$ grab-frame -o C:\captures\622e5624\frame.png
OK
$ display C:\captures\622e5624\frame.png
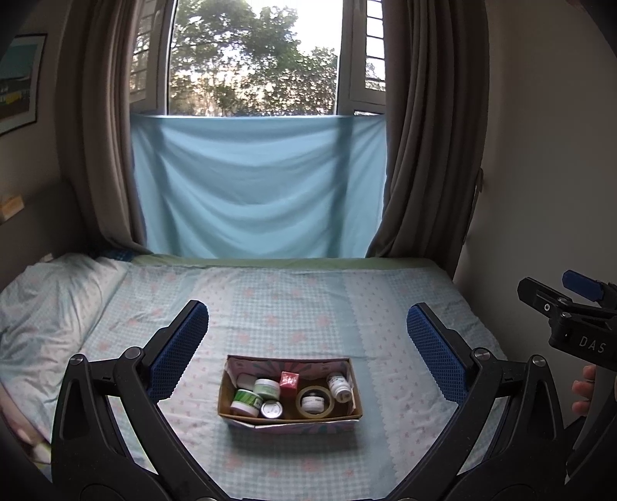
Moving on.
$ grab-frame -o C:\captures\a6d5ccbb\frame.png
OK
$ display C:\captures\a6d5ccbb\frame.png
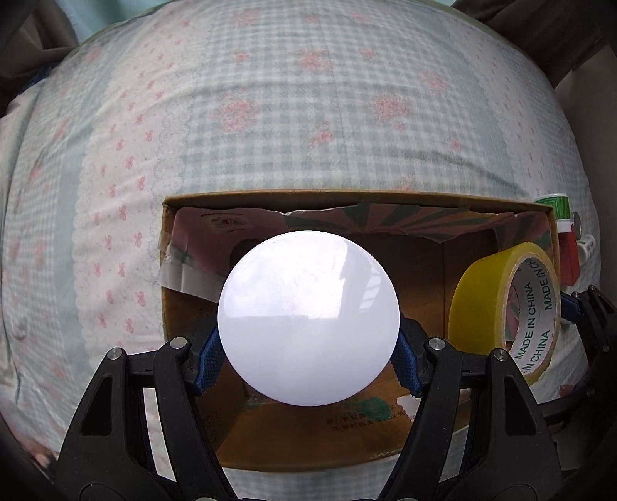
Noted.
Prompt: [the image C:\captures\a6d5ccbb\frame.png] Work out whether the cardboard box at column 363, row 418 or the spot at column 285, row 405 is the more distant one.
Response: Between the cardboard box at column 363, row 418 and the spot at column 285, row 405, the greater distance from the camera belongs to the spot at column 285, row 405.

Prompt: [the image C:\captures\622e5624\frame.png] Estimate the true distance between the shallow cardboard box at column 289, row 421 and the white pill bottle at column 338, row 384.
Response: The 3D distance between the shallow cardboard box at column 289, row 421 and the white pill bottle at column 338, row 384 comes to 152 millimeters.

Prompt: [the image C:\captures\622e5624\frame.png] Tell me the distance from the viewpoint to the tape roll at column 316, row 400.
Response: The depth of the tape roll at column 316, row 400 is 465 millimeters.

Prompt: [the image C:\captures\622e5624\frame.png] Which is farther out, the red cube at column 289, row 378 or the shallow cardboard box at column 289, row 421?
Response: Between the red cube at column 289, row 378 and the shallow cardboard box at column 289, row 421, the object deeper in the scene is the red cube.

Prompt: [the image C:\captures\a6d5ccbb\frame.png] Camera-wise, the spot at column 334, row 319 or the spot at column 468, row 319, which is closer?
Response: Comparing the spot at column 334, row 319 and the spot at column 468, row 319, the smaller distance from the camera belongs to the spot at column 334, row 319.

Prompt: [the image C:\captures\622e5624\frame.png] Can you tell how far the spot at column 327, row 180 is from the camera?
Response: In camera coordinates, the spot at column 327, row 180 has a depth of 1068 millimeters.

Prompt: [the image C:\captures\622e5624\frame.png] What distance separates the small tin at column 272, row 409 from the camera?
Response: The small tin at column 272, row 409 appears at a camera distance of 447 millimeters.

